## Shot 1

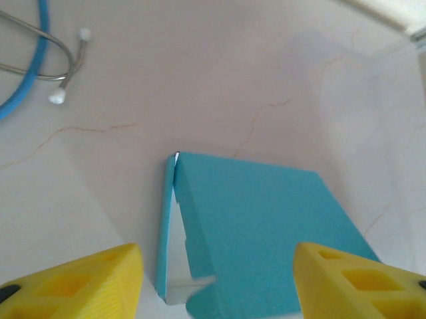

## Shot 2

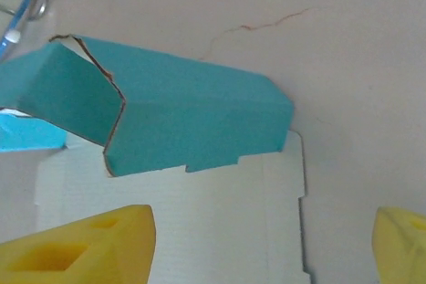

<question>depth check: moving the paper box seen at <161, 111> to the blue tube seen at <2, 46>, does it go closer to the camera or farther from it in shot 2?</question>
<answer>farther</answer>
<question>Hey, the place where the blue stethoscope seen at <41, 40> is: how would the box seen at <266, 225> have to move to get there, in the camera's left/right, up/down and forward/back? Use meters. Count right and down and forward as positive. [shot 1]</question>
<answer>-0.207, -0.170, 0.011</answer>
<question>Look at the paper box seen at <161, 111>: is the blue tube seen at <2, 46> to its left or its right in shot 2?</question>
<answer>left</answer>
